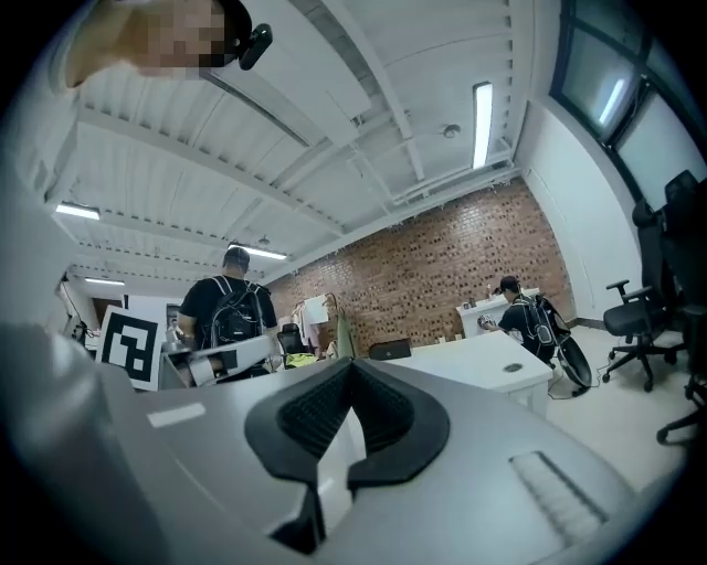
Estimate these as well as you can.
Question: Give me the range from the camera to the spot at pixel (251, 211). A rough figure will do. Say it as you would aloud.
Answer: Two hundred twenty centimetres

Question: How far away does the spot at pixel (398, 337) sit from the point where this was shot? A rough figure will do. Say it as you would aloud.
Answer: Two hundred fifty-four centimetres

Question: the depth at the spot at pixel (206, 231)? A rough figure will do. Say it as you would aloud.
Answer: Two hundred twenty-eight centimetres

Question: What depth would a depth sensor at the camera report for the spot at pixel (472, 268)? A rough figure will do. Say it as you would aloud.
Answer: Two hundred eight centimetres

Question: Which one is more in the foreground, the spot at pixel (351, 268) or the spot at pixel (352, 124)?
Answer: The spot at pixel (352, 124)

Question: Tell me the distance from the viewpoint to the spot at pixel (428, 211). A rough figure will do. Say it as you would aloud.
Answer: Two hundred forty-seven centimetres

Question: Roughly how far is the spot at pixel (352, 124) from the spot at pixel (251, 211) in the actual scene? A rough figure will do. Say it as you would aloud.
Answer: One hundred ninety-two centimetres

Question: How far is it from the spot at pixel (428, 211) over to the spot at pixel (351, 268)? A rough figure will do. Say it as you would aloud.
Answer: One hundred sixty-six centimetres

